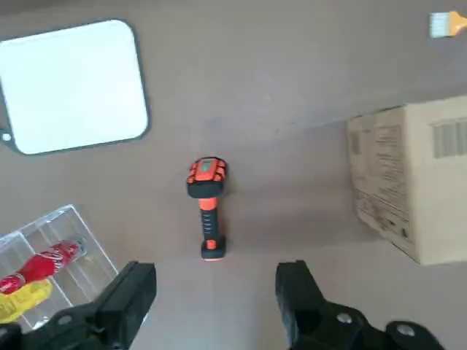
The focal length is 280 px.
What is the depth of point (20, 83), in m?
0.60
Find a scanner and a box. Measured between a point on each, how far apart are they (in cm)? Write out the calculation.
Scanner: at (206, 205), depth ≈ 51.8 cm
Box: at (416, 181), depth ≈ 33.9 cm
Gap in the image plane ≈ 27.5 cm
Depth gap = 51.8 − 33.9 = 17.9 cm
Total distance = √(gap in the image plane² + depth gap²) = √(27.5² + 17.9²) = 32.8 cm
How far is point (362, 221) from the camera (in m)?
0.58
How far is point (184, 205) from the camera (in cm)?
60.5
